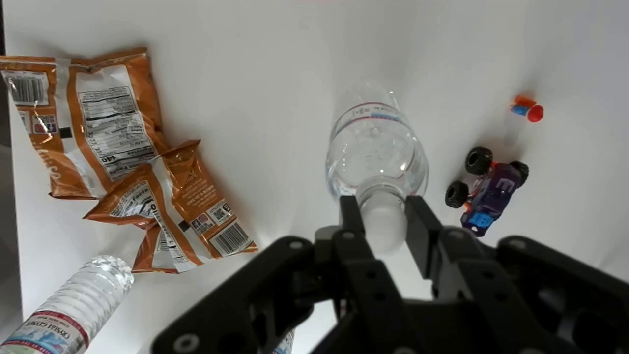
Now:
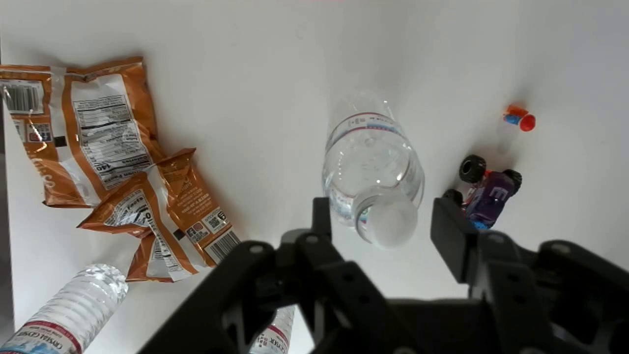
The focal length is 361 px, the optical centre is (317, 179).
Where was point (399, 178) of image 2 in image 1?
[403, 168]
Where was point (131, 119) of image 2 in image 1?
[136, 110]
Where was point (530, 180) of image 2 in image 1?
[537, 173]
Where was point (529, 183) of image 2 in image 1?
[536, 175]
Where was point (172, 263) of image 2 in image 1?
[177, 255]
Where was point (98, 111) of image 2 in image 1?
[102, 103]
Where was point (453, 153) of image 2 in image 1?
[459, 144]
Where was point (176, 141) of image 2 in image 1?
[181, 133]
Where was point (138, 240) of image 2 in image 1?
[144, 231]
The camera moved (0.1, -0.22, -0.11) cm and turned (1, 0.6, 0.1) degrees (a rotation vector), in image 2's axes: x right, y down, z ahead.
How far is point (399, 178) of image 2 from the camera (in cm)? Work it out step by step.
Match in image 1: (403, 168)
Lens distortion: small
Corrected for the turn = (403, 168) rotated by (-1, -0.6, -0.1) degrees = (399, 174)
Parallax in y = 174 - 178 = -4 px, too small to triangulate
Estimated depth ≈ 20.5 cm
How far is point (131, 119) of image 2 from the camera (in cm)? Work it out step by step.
Match in image 1: (136, 110)
Lens distortion: small
Corrected for the turn = (136, 110) rotated by (-1, -0.6, -0.1) degrees = (132, 116)
Parallax in y = 116 - 119 = -3 px, too small to triangulate
Estimated depth ≈ 33.8 cm
